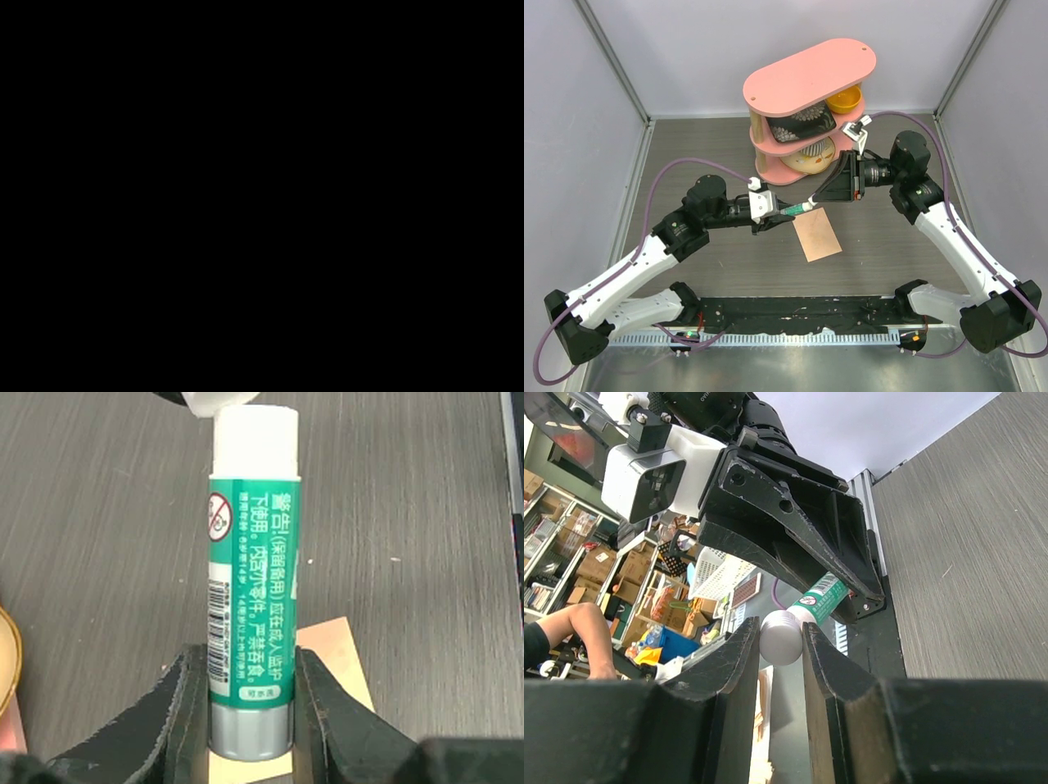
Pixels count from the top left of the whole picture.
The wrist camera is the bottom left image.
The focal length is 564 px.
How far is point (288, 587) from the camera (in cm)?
11.7
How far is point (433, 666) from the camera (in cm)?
42.7
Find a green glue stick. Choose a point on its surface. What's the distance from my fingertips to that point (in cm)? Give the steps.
Where the fingertips would meet: at (250, 660), depth: about 14.9 cm
Green glue stick: at (251, 602), depth: about 11.4 cm
Ahead = object depth - fingertip depth = 11.4 - 14.9 = -3.5 cm
Right of the fingertips: about 0.1 cm
Down from the fingertips: about -1.6 cm
Straight-line distance = sqrt(ahead^2 + right^2 + down^2) = sqrt((-3.5)^2 + 0.1^2 + (-1.6)^2) = 3.8 cm
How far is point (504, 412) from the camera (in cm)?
52.7
